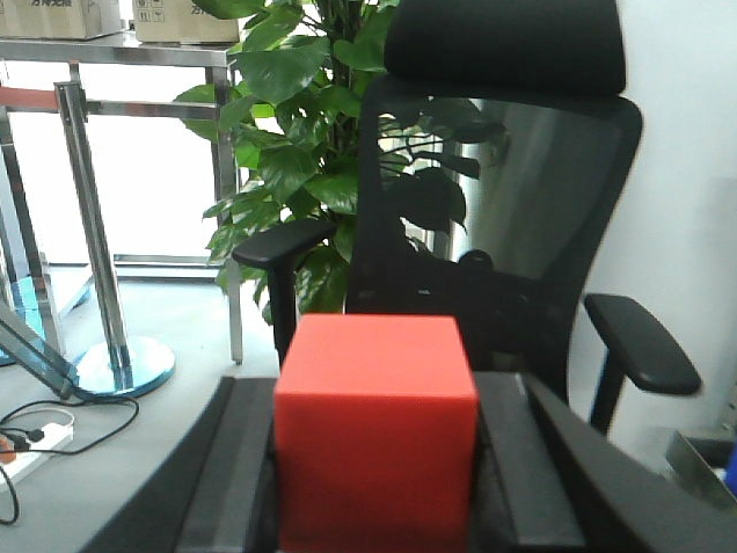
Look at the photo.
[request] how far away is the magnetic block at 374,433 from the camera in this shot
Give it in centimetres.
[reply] 8.6 cm
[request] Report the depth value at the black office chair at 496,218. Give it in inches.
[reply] 40.8 in
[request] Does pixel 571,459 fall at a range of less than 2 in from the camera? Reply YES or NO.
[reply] NO
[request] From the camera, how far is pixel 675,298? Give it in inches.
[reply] 43.0 in
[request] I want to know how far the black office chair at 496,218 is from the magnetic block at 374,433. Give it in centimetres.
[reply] 98.6 cm
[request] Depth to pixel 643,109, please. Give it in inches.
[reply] 37.8 in
